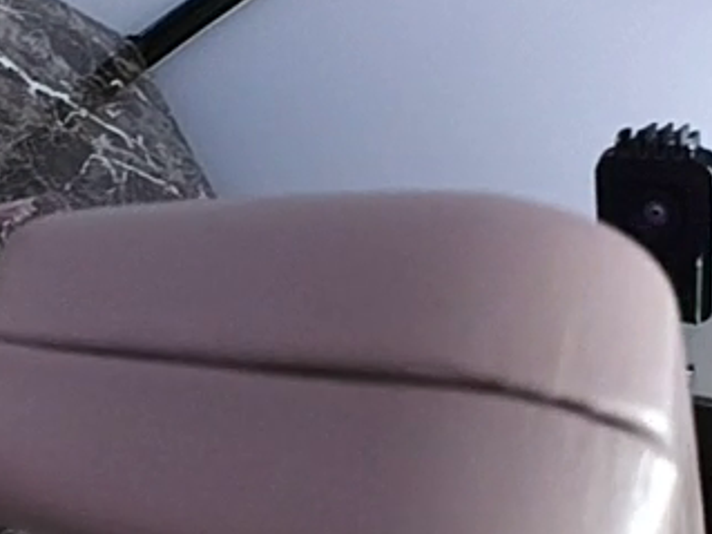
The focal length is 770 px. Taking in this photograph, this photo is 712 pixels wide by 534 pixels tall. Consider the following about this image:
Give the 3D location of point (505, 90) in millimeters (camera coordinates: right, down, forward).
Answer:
(161, -192, 808)

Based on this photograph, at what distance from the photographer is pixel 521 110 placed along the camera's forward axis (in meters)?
0.802

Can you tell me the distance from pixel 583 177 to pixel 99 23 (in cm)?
53.5

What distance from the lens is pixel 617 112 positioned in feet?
2.547

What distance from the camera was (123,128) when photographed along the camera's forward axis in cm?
65.8

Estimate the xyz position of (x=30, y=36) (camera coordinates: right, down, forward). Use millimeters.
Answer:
(-267, -186, 568)

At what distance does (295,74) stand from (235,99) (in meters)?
0.078

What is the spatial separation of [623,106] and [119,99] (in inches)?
20.33

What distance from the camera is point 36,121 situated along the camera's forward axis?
0.507 metres

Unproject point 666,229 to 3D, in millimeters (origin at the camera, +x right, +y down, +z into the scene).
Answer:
(85, -10, 198)

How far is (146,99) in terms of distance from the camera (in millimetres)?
758

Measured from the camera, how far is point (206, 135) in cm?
88.9

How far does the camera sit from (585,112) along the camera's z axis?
0.784 m

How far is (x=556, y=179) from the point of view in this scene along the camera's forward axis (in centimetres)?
79.0

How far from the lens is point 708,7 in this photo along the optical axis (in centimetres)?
75.4
